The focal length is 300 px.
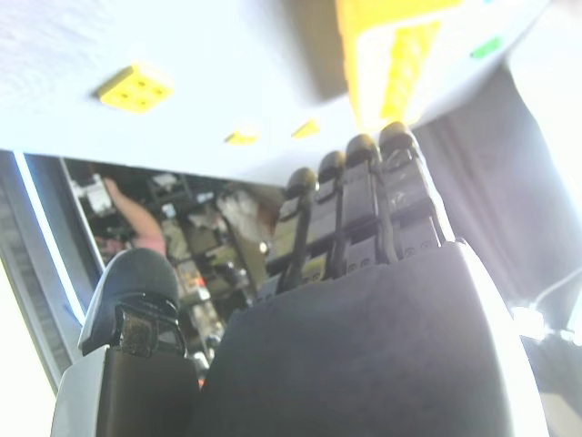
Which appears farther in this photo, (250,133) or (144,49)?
(250,133)

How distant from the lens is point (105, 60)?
0.204 meters

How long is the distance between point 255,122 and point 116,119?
0.525 ft

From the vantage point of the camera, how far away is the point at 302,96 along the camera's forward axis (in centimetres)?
37.1

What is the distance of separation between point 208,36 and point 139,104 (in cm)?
8.1

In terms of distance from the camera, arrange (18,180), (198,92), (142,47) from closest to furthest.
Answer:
(142,47), (198,92), (18,180)

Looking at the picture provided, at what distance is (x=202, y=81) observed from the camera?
269 millimetres

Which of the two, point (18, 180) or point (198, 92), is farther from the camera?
point (18, 180)

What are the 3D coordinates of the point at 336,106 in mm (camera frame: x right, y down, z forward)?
(37, -184, 439)

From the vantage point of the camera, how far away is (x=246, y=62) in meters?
0.271

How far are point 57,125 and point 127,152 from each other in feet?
0.262

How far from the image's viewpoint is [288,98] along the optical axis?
36.2 centimetres

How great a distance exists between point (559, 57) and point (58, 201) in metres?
0.774

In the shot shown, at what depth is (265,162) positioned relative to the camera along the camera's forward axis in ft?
1.723

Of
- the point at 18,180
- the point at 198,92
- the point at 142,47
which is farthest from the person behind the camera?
the point at 18,180

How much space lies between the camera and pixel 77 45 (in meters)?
0.185

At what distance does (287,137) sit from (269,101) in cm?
11.9

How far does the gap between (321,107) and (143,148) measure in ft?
0.775

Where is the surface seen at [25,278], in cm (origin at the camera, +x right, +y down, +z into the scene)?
(-34.2, 5.4, 35.0)

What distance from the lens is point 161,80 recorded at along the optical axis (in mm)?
242

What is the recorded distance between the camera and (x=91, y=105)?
0.234 meters

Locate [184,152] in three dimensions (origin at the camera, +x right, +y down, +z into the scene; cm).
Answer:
(-15.6, -9.9, 37.0)

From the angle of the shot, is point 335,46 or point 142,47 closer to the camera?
point 142,47
